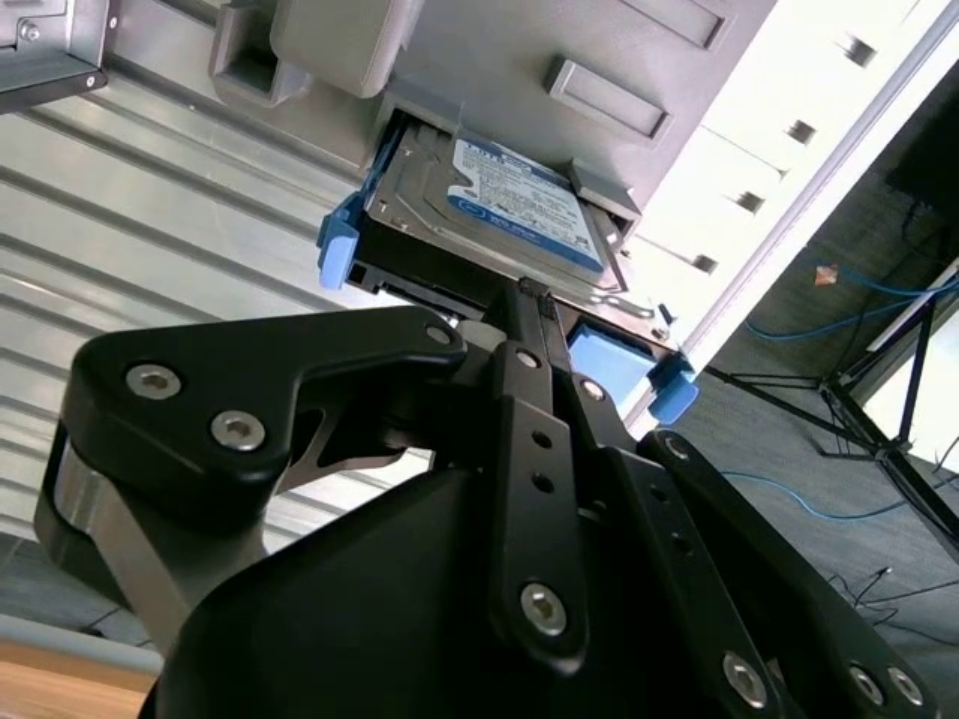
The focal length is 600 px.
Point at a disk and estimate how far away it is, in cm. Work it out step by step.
Location: (495, 202)
Edge pixels: (391, 164), (613, 256)
Apparent size = √((613 - 391)² + (256 - 164)²) = 240 px
Real size ≈ 8.6 cm
Distance = focal length × real size / apparent size = 600 × 8.6 / 240 = 21.5 cm
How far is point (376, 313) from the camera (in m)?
0.107
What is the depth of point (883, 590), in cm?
176.9
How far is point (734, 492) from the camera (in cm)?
10.7
